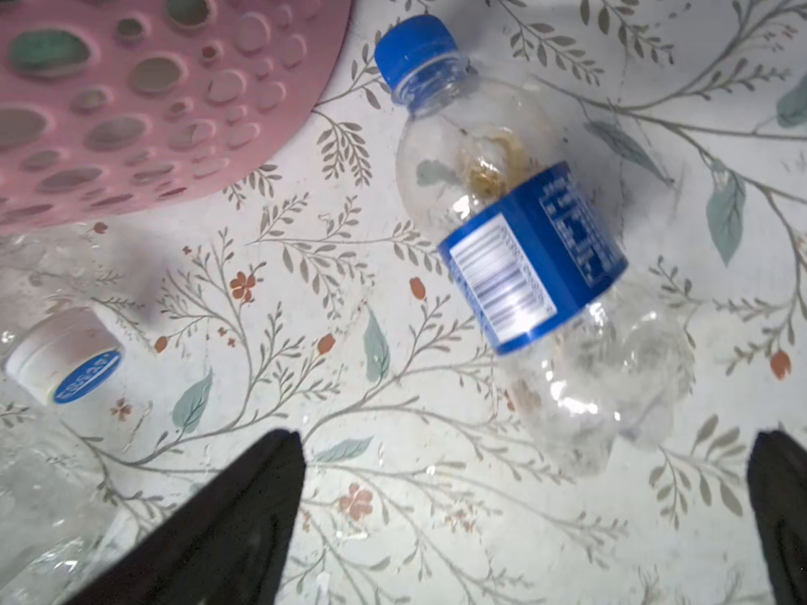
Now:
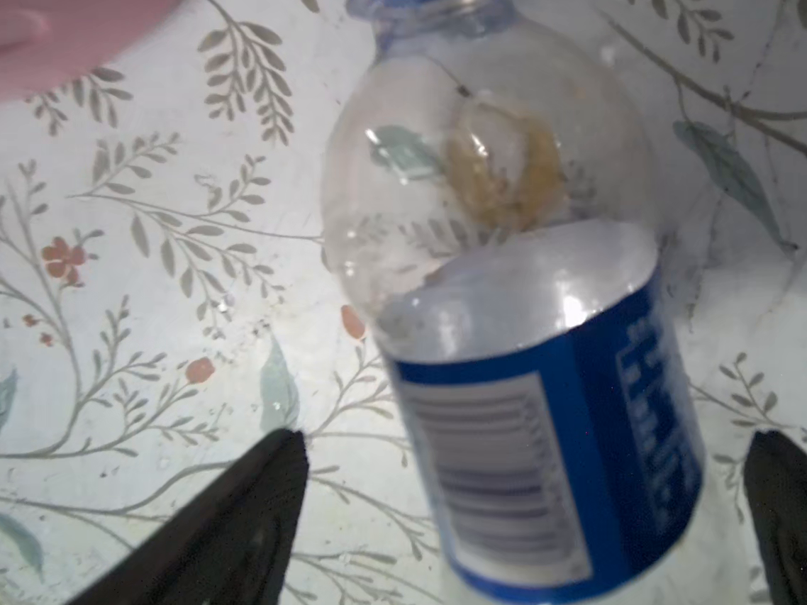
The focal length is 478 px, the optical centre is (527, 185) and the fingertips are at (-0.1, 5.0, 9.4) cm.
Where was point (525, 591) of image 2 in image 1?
[527, 334]
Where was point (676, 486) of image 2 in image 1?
[595, 265]
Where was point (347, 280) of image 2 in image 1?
[411, 261]
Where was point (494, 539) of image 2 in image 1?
[505, 312]
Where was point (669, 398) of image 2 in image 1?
[580, 222]
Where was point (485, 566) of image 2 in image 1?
[506, 332]
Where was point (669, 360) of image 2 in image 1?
[577, 206]
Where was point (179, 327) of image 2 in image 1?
[312, 316]
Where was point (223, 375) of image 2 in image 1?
[340, 344]
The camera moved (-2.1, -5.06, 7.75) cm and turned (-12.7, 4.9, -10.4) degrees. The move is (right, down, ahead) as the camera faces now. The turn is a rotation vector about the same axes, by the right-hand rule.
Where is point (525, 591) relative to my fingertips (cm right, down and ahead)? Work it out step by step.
Match in image 1: (527, 334)
Lens distortion: small
Without the rotation = (527, 334) rotated by (12.7, -4.9, 10.4) degrees = (470, 219)
Shift in y = 219 - 591 = -372 px
Pixels from centre = 219 - 185 = 34 px
Depth = (focal length · move down - pixels from centre · move ahead) / shift = (478 · (-5.06) - 34 · 7.75) / (-372) = (-2418.68 - 263.5) / (-372) = -2682.18 / (-372) = 7.2 cm
Right of the camera ≈ 0.0 cm
Down from the camera ≈ 5.7 cm
Offset = (right, down, depth) - fingertips = (0.0, 5.7, 7.2) - (-0.1, 5.0, 9.4) = (0.1, 0.7, -2.2) cm
If I closed now, would that point be between the fingertips? yes
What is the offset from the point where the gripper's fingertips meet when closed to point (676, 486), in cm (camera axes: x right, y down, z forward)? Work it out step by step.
Match in image 1: (595, 265)
Lens distortion: small
Without the rotation = (595, 265) rotated by (12.7, -4.9, 10.4) degrees = (547, 166)
Shift in y = 166 - 486 = -320 px
Pixels from centre = 166 - 185 = -19 px
Depth = (focal length · move down - pixels from centre · move ahead) / shift = (478 · (-5.06) - (-19) · 7.75) / (-320) = (-2418.68 - (-147.25)) / (-320) = -2271.43 / (-320) = 7.1 cm
Right of the camera ≈ 2.2 cm
Down from the camera ≈ 4.2 cm
Offset = (right, down, depth) - fingertips = (2.2, 4.2, 7.1) - (-0.1, 5.0, 9.4) = (2.3, -0.8, -2.3) cm
If I closed now, would that point be between the fingertips? no
